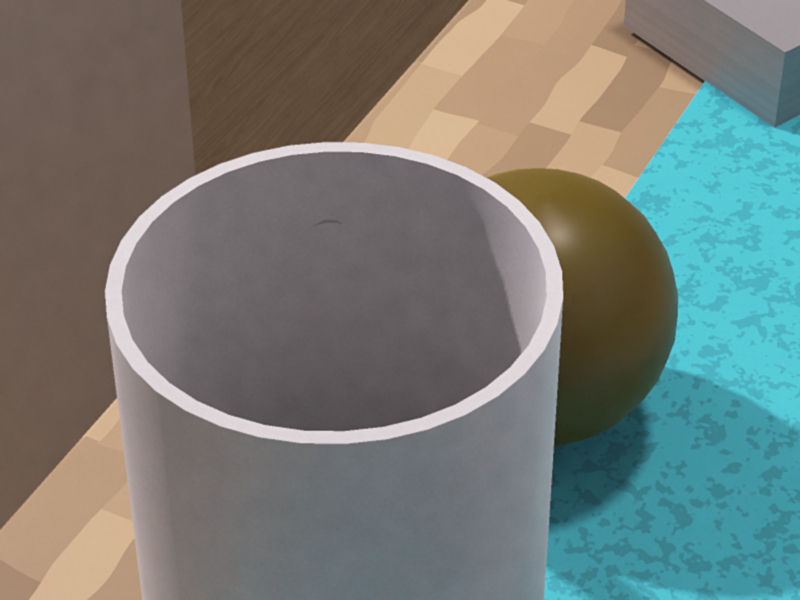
How far away does the mug at pixel (337, 343) sit from the point where this was shot?
[A] 113.8 cm
[B] 73.2 cm
[C] 47.0 cm
C
does the camera sit more than 20 cm from the spot at (450, 200)
[A] Yes
[B] No
A
How far into the scene is the spot at (465, 485), counting from the camera?
[A] 39.1 cm
[B] 115.8 cm
[C] 67.3 cm
[D] 199.1 cm
A
which one is more distant the spot at (564, 158) or the spot at (445, 357)
[A] the spot at (445, 357)
[B] the spot at (564, 158)
B
Estimate the distance that separates the mug at pixel (337, 343) and the spot at (306, 226).
[A] 7.0 cm
[B] 14.3 cm
[C] 29.4 cm
[D] 3.4 cm
D
Camera distance of the spot at (333, 387)?
[A] 105.3 cm
[B] 47.9 cm
B
